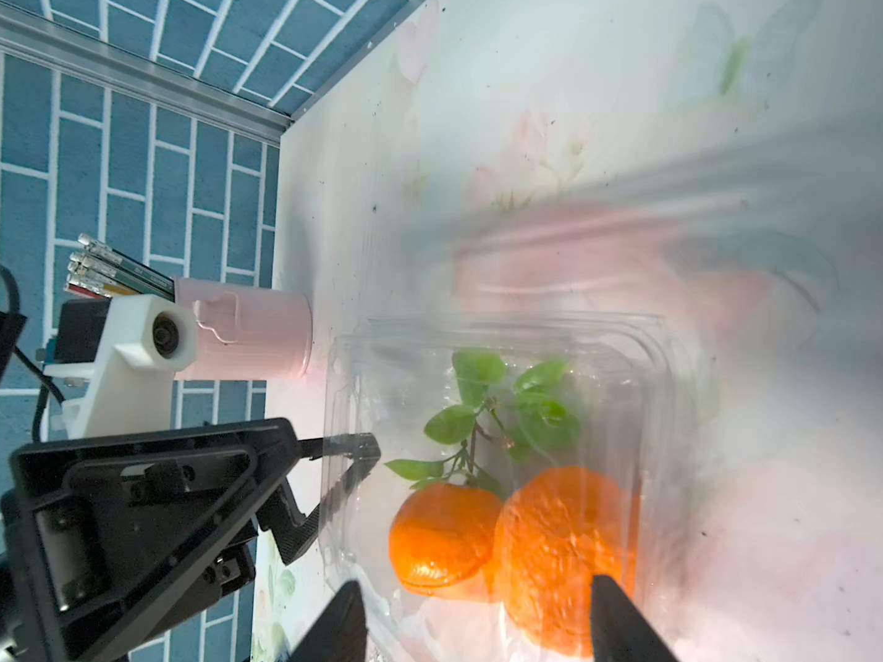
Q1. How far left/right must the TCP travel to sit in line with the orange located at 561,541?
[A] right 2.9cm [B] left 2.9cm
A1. A

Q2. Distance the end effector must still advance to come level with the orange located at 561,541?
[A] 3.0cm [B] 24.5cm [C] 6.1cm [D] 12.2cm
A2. A

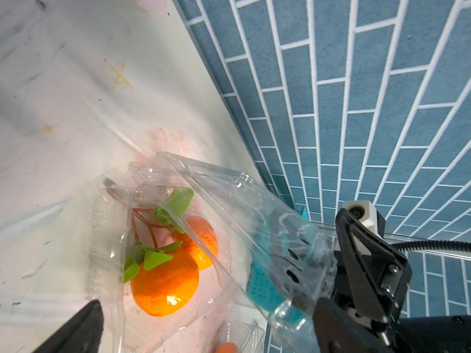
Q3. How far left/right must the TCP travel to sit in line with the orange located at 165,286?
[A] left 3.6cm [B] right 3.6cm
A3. A

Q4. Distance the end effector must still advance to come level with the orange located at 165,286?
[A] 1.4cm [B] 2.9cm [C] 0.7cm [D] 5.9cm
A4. D

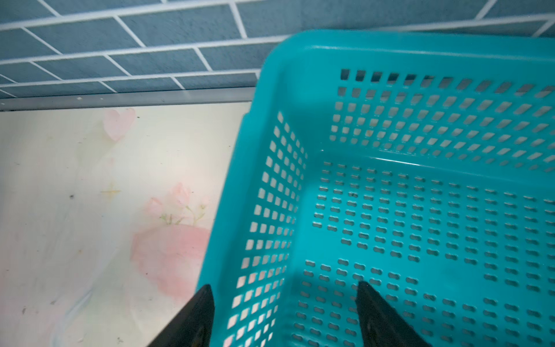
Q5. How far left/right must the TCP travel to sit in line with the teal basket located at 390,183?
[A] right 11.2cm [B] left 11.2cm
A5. A

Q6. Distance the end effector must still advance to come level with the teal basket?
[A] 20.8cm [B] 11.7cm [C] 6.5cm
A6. B

